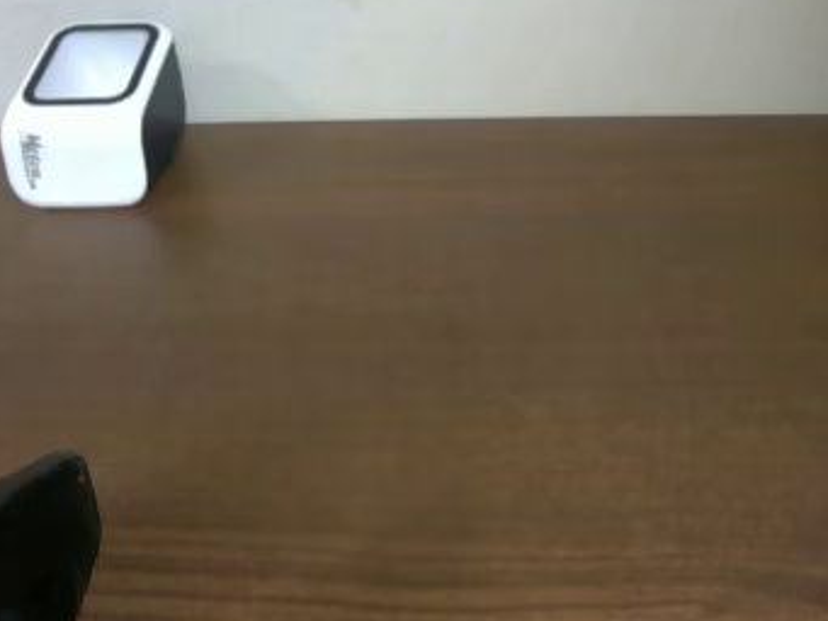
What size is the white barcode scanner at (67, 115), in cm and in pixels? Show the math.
True span ≈ 11.5 cm
Edge pixels: (6, 115), (183, 115)
Span in the image = 183 - 6 = 177 px
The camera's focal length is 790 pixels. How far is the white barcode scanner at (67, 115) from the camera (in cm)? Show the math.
Distance = focal length * true span / span in the image = 790 * 11.5 / 177 = 51.3 cm
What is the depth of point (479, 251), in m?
0.460
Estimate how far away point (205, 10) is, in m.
0.592
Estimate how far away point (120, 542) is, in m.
0.288
